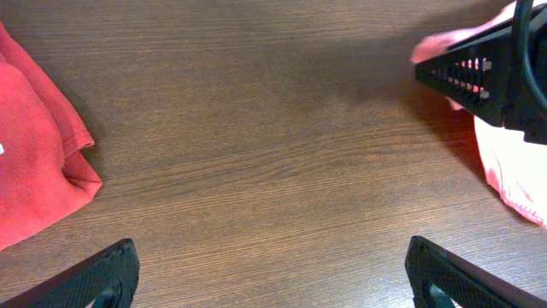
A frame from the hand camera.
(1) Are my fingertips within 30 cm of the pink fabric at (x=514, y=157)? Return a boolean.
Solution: False
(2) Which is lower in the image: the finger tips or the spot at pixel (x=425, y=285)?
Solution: The spot at pixel (x=425, y=285)
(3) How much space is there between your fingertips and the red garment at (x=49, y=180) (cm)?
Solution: ~24.8 cm
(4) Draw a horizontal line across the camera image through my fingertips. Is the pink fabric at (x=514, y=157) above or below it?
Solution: Above
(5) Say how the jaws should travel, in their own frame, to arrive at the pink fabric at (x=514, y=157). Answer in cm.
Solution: Right by 30.6 cm, down by 8.6 cm, forward by 24.4 cm
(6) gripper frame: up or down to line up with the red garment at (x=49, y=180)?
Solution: Down
